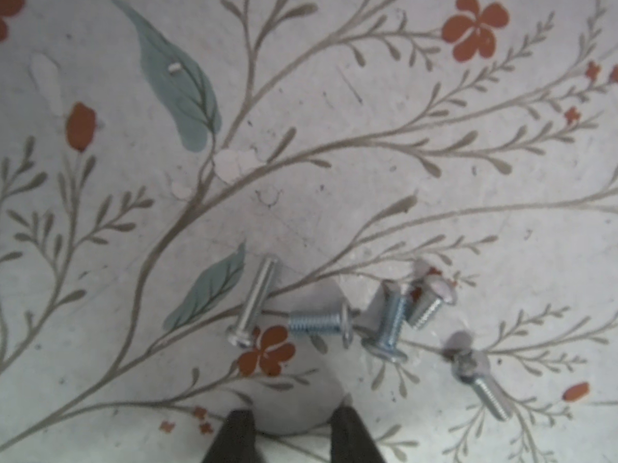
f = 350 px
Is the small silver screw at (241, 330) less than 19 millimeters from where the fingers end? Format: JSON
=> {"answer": false}
